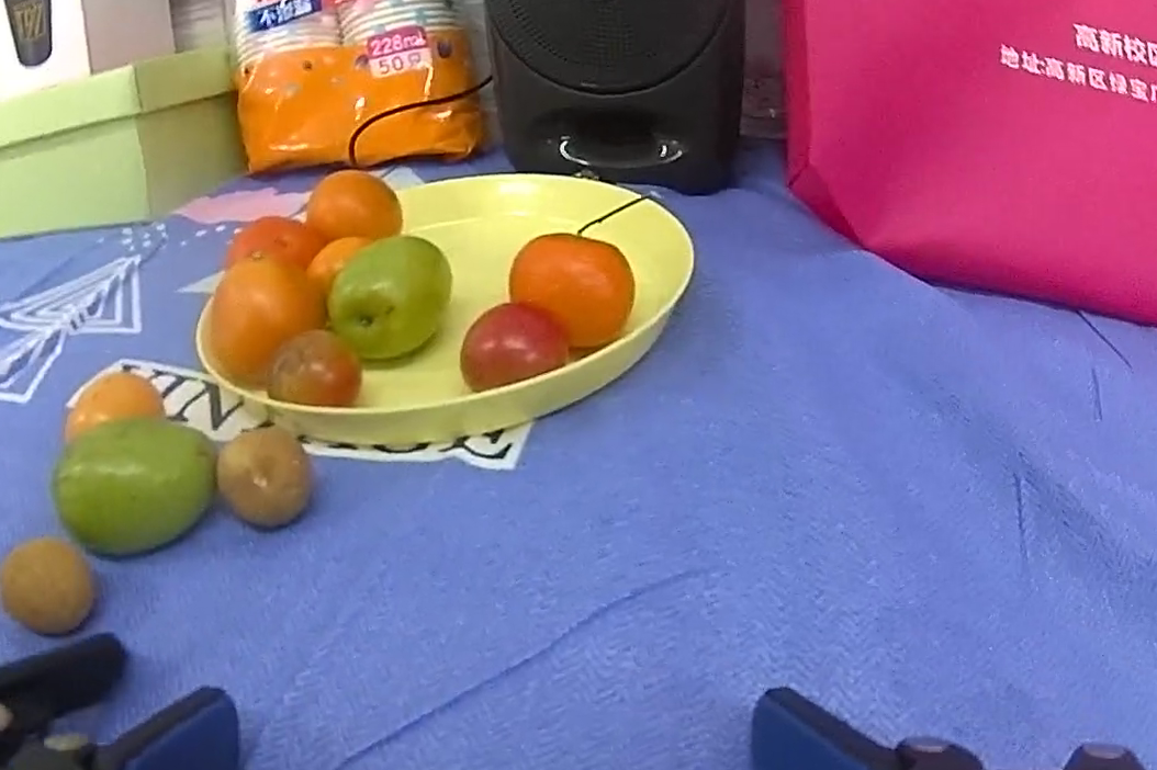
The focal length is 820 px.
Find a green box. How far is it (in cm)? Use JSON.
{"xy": [108, 148], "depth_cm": 40.8}
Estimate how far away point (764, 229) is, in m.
0.32
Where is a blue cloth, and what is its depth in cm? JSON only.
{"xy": [1010, 530], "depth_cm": 18.2}
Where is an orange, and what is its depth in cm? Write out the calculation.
Location: (266, 302)
Edges: (212, 355), (302, 272)
Span in pixels = √((302 - 212)² + (355 - 272)²) = 122 px
Real span ≈ 4.2 cm
Depth = focal length · real span / span in pixels = 820 · 4.2 / 122 = 28.2 cm
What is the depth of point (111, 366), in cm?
29.6
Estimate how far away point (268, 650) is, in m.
0.18
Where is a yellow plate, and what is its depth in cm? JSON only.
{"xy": [480, 217], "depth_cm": 36.3}
